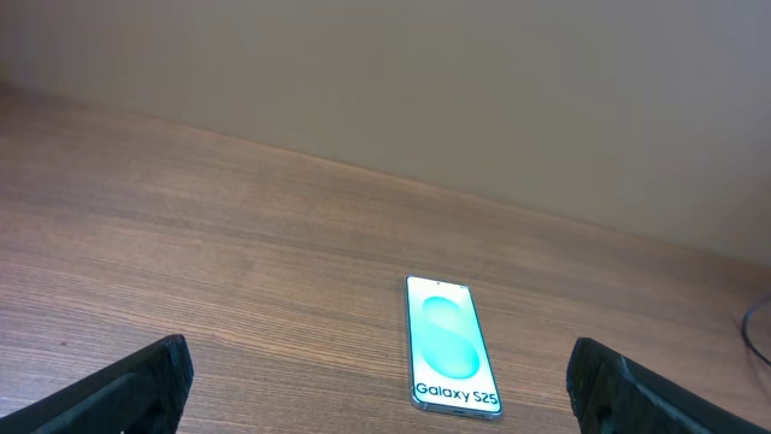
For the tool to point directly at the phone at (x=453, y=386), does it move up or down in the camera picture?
down
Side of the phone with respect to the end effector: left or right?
right
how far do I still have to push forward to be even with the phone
143 millimeters
